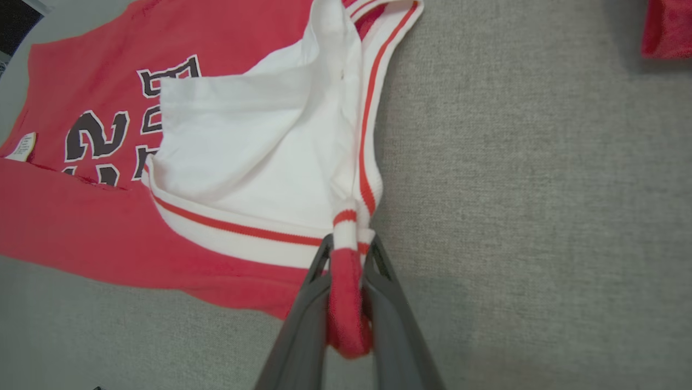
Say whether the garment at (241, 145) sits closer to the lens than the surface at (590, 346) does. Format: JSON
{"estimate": false}
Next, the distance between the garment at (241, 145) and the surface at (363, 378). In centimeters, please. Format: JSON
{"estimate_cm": 12.0}
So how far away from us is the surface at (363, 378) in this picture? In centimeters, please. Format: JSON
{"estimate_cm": 11.5}
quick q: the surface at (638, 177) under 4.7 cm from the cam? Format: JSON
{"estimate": false}
